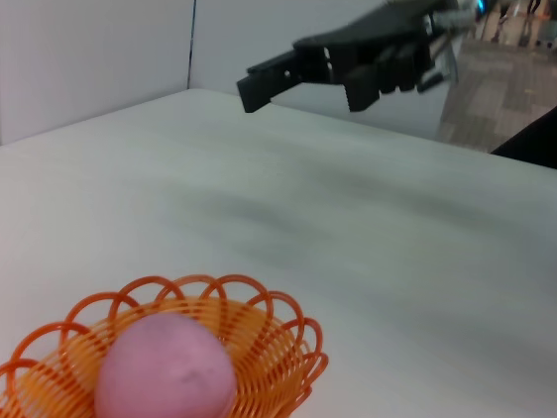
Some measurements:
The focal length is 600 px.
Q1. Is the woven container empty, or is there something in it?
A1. It is not empty; a round pink object is in it.

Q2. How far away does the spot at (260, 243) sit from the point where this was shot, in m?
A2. 0.498 m or so.

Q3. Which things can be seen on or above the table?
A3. An orange basket, a round pink object and a black gripper

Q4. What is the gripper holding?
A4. Nothing

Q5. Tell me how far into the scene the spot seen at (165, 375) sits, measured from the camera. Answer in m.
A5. 0.265 m from the camera.

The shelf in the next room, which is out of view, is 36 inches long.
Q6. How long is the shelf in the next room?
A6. The shelf in the next room is 36 inches long.

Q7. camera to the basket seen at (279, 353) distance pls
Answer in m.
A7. Roughly 0.339 m from the viewpoint.

